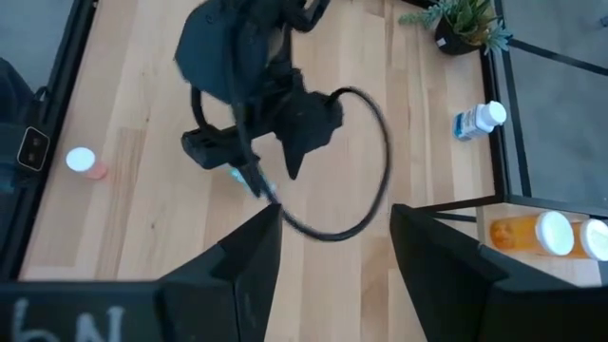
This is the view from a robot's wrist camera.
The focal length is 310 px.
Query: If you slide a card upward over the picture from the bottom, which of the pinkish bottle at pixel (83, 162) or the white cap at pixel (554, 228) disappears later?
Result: the pinkish bottle
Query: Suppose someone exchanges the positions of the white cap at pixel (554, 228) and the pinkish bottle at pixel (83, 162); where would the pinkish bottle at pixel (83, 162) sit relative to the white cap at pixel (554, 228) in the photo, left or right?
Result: right
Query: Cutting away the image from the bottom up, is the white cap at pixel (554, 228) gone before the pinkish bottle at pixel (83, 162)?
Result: yes
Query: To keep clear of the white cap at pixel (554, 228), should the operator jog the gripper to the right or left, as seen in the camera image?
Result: left
